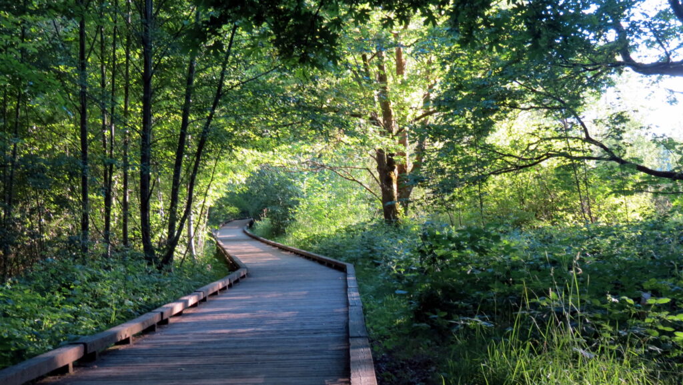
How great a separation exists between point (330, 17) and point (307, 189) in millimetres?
20520

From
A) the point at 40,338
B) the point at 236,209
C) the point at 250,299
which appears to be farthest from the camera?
the point at 236,209

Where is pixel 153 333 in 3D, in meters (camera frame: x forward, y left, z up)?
(5.62, 2.28, -1.71)

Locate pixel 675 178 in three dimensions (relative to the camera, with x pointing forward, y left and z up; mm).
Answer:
(10188, -7346, 316)

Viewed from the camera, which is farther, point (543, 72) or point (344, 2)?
point (543, 72)

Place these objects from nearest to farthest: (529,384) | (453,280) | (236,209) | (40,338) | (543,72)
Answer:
(529,384), (40,338), (453,280), (543,72), (236,209)

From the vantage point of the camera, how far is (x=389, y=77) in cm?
1992

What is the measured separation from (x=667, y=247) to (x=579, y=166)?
19.3 feet

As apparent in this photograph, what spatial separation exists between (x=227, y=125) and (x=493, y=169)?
22.7 feet

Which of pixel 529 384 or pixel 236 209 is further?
pixel 236 209

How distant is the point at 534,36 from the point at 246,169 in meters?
14.4

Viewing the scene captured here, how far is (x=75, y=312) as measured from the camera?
5.72 metres

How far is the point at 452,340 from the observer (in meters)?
5.02

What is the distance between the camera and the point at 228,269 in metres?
15.9

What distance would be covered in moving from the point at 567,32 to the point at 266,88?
695 centimetres

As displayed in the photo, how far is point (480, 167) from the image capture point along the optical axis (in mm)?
11562

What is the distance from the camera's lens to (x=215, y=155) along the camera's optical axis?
11.9 metres

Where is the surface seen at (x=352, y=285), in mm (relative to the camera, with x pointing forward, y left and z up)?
(8477, -201, -1704)

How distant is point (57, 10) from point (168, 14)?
4098mm

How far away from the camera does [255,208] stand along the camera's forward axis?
46.7 metres

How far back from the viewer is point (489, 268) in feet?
19.0

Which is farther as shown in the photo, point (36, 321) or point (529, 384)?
point (36, 321)

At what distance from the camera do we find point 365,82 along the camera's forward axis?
45.6 feet
